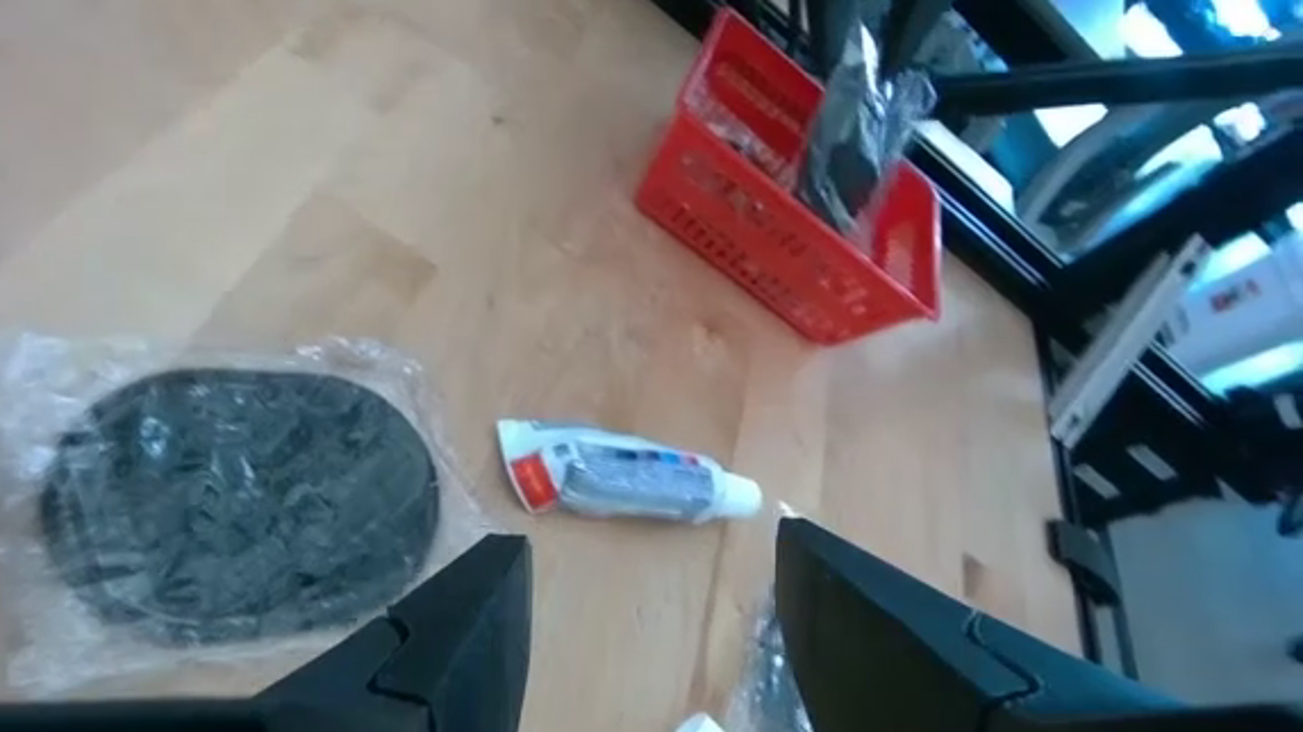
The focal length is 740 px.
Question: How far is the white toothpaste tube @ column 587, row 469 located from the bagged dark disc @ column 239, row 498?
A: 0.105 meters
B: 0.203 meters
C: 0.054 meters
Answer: A: 0.105 meters

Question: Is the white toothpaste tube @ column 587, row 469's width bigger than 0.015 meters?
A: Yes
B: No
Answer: A: Yes

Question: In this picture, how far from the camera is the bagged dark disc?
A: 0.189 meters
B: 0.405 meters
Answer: A: 0.189 meters

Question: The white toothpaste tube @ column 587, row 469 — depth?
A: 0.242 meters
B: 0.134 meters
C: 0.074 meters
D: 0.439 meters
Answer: A: 0.242 meters

